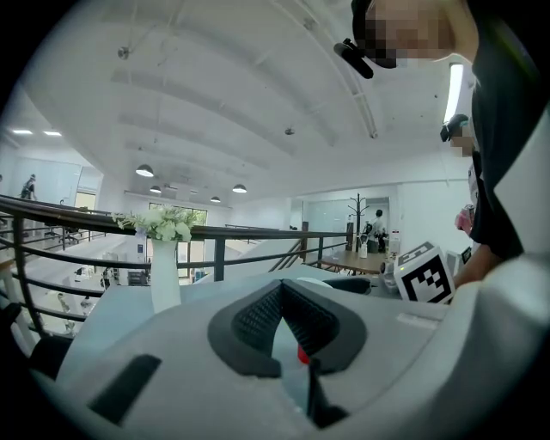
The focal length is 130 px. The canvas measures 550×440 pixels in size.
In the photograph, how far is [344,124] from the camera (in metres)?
2.61

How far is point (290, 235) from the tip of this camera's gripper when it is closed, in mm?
1208

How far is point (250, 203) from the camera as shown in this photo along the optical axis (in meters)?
5.84

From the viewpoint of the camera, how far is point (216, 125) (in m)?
3.06

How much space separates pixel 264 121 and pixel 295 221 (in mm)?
3816

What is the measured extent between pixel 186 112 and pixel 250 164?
2963 mm

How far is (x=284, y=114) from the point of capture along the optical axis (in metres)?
2.71

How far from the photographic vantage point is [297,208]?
5.60 meters

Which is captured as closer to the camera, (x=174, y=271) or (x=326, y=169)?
(x=174, y=271)

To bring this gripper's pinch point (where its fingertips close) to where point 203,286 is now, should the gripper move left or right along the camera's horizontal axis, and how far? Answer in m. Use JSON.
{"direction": "left", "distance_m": 0.355}

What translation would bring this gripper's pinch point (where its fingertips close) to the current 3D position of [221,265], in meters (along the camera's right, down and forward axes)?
(-0.384, 0.260, 0.679)

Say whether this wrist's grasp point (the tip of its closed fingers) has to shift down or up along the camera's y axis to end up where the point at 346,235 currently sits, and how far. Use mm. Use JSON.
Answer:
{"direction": "down", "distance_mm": 322}

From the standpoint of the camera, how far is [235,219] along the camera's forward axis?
19.395 feet

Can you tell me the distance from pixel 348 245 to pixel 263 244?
1.94 metres

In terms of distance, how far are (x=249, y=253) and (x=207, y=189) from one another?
497.1 centimetres

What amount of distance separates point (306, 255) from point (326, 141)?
349.5 cm

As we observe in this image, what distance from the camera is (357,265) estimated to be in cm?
106.4

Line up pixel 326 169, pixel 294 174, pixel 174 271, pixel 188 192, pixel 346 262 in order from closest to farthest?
pixel 174 271, pixel 346 262, pixel 326 169, pixel 294 174, pixel 188 192

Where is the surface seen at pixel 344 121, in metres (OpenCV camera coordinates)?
(1.603, -2.346, 2.527)

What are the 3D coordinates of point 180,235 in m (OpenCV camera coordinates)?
(-0.279, 0.052, 0.320)

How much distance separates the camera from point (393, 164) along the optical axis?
7.746ft

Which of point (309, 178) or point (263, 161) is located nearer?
point (309, 178)

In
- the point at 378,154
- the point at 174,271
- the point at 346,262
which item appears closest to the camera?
the point at 174,271

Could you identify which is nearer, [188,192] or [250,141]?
[250,141]

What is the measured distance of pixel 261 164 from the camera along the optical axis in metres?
5.07

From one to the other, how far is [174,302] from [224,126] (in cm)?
420.5

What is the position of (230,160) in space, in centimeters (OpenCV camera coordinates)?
(-186.7, -227.0, 469.4)
